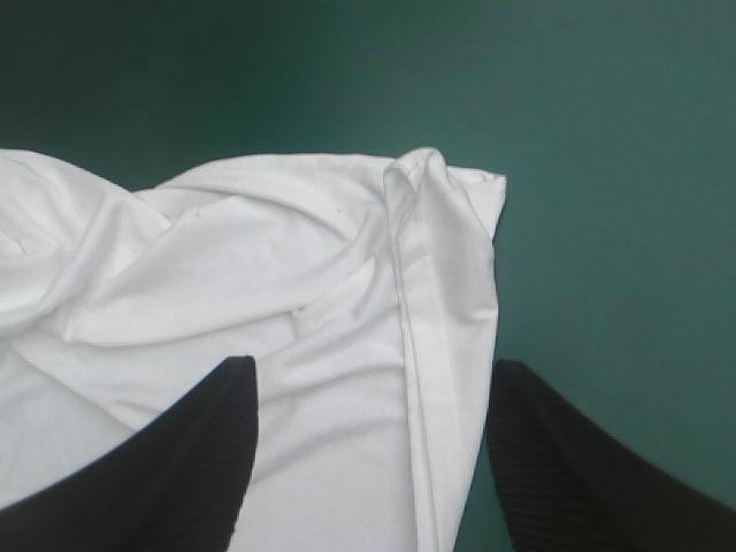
the fabric at (340, 269) forward separation from fingertips along the tool axis (cm):
25
the fabric at (340, 269) lateral side relative to the gripper:
left
